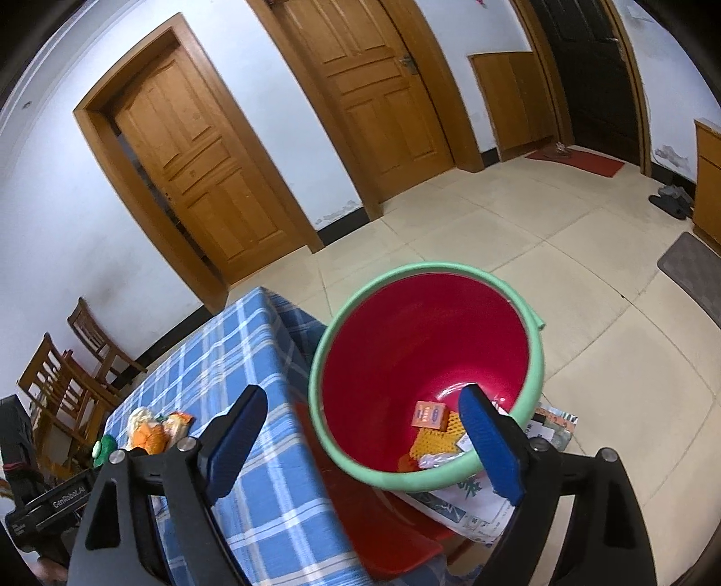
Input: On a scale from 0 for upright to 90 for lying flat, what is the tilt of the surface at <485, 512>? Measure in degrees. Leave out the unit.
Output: 74
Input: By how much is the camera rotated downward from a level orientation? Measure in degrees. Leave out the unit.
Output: 33
